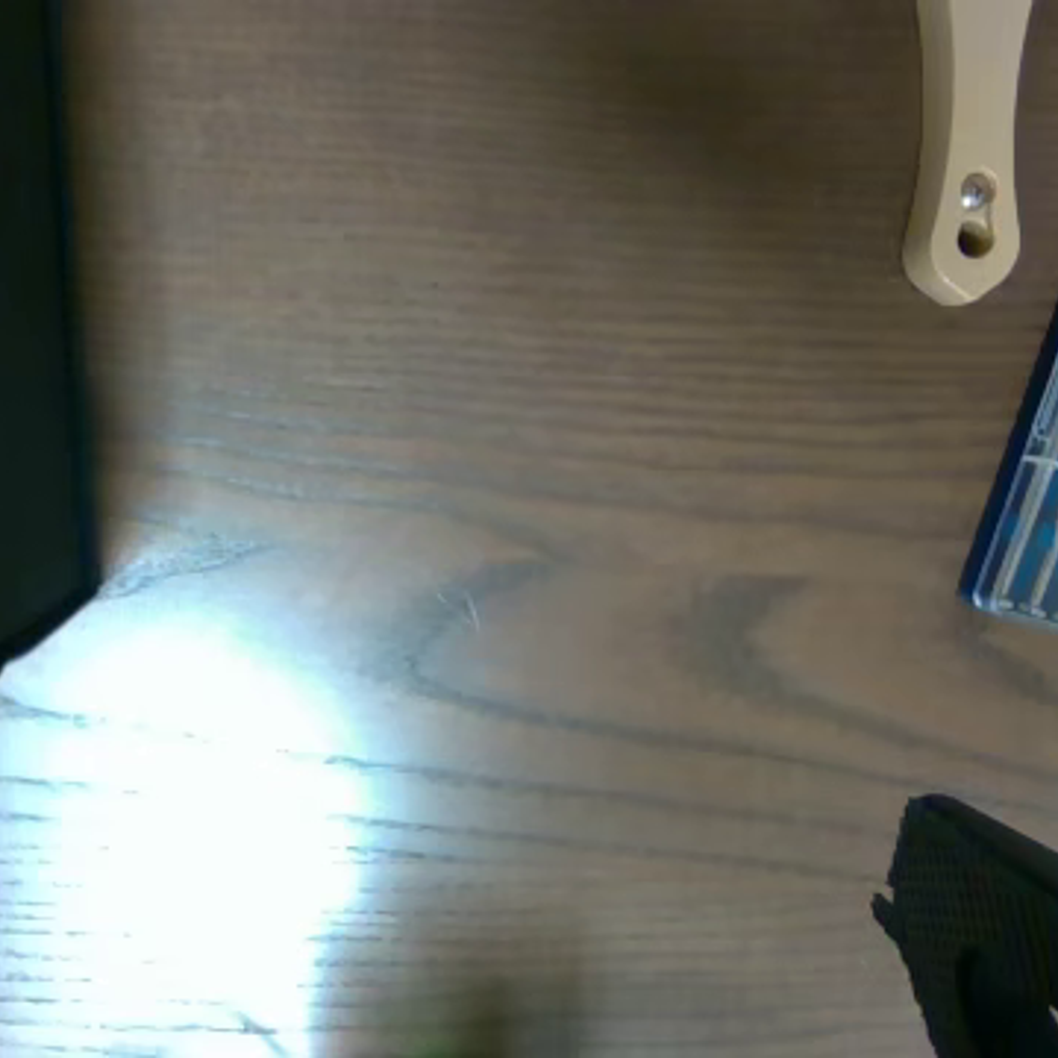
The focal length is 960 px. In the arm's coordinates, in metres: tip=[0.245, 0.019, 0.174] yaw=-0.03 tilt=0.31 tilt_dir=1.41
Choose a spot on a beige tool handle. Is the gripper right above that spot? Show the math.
Beige tool handle: pixel (962, 221)
Where the gripper would land: (406, 566)
Gap right in the picture ≈ 0.149 m
Gap up in the picture ≈ 0.096 m
Picture right, in the arm's axes = (cos(yaw), sin(yaw)) = (cos(-0.03), sin(-0.03)) = (1.000, -0.030)
Picture up, in the arm's axes = (-sin(yaw), cos(yaw)) = (0.030, 1.000)
Move = gap right * picture right + gap up * picture up = 0.149 * (1.000, -0.030) + 0.096 * (0.030, 1.000) = (0.152, 0.092) m
Target = tip + move = (0.245, 0.019) + (0.152, 0.092) = (0.397, 0.111) m
Distance to move = sqrt(0.152^2 + 0.092^2) = 0.178 m
Lined up (within 0.02 m)? 0.178 >= 0.02, so no
